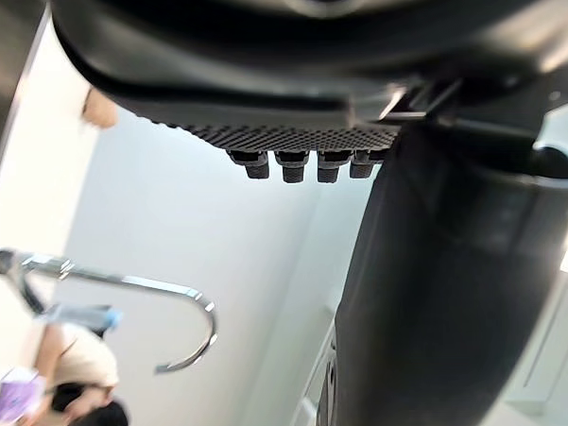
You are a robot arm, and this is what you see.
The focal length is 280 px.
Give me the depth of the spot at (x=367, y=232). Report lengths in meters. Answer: 0.063 meters
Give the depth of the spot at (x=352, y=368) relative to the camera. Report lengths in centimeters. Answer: 6.3 centimeters
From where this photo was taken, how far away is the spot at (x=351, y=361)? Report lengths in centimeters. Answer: 6.3 centimeters
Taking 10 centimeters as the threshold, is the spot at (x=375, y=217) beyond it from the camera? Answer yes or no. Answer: no
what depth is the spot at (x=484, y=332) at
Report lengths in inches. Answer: 1.8 inches
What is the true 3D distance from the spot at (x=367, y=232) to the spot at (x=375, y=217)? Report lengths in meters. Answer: 0.005 meters
